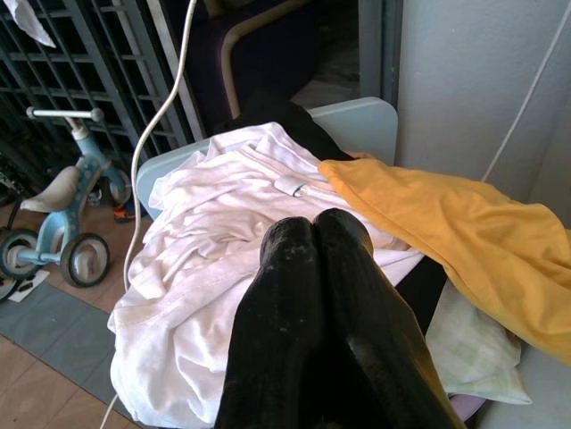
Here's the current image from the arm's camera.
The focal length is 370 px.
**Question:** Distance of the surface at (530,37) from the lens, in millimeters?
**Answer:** 714 millimeters

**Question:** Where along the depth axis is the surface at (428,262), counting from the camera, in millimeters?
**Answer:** 255 millimeters

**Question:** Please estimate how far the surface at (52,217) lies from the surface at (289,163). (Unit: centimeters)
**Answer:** 108.6 centimeters

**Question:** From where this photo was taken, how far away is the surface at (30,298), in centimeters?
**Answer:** 118.2 centimeters

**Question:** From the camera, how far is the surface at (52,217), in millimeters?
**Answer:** 1176 millimeters

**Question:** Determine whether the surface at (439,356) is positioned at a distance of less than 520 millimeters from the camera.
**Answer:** Yes

